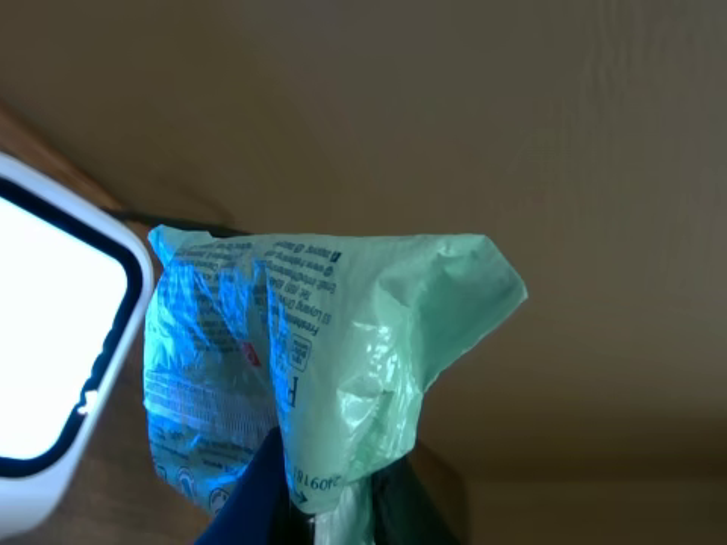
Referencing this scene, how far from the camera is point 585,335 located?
37.7cm

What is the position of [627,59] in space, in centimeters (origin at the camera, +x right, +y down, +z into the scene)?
(10.2, -8.2, 19.4)

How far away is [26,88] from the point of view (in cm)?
22.5

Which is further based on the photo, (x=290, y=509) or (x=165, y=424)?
(x=165, y=424)

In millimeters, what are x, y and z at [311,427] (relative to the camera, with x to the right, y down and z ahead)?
(-8, 22, 71)

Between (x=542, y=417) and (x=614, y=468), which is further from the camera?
(x=614, y=468)

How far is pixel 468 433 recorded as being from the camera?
603 mm

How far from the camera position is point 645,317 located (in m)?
0.35

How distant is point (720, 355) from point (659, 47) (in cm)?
29.1

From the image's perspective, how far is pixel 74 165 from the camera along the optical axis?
264mm

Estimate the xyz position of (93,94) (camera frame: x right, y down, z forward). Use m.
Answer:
(-0.129, -0.085, 0.225)

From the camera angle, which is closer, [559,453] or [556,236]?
[556,236]

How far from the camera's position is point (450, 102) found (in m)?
0.22

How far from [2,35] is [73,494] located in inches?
8.40

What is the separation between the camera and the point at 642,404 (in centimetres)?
47.7

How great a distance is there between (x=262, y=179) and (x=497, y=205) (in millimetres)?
127

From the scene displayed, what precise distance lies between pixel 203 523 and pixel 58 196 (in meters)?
0.23

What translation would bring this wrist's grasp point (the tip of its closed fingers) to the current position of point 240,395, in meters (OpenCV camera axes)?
(-0.021, -0.008, 0.010)

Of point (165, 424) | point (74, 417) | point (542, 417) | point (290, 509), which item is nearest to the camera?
point (290, 509)

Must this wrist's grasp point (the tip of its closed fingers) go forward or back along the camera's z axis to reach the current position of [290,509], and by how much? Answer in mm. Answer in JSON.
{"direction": "back", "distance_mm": 28}

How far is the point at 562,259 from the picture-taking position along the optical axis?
0.30 metres

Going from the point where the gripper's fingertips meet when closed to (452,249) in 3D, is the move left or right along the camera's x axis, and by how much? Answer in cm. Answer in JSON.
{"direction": "right", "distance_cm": 2.1}

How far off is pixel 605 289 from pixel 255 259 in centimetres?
29.1

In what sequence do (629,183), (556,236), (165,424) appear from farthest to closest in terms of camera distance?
(556,236) > (629,183) > (165,424)

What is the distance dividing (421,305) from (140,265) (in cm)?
13.9

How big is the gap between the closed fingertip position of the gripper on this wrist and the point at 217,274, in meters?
0.04

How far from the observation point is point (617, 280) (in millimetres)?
316
